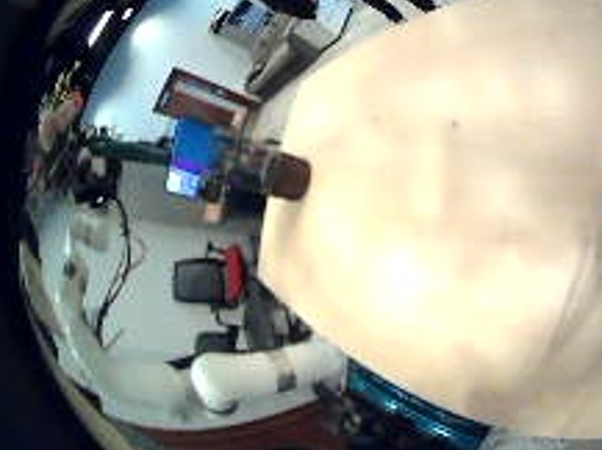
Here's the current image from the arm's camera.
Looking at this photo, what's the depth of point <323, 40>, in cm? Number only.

215.4

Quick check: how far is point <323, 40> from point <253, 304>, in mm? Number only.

3045

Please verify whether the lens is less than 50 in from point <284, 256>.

Yep

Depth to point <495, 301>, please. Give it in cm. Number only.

16.5

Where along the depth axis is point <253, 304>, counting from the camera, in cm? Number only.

153.6

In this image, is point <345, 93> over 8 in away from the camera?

Yep

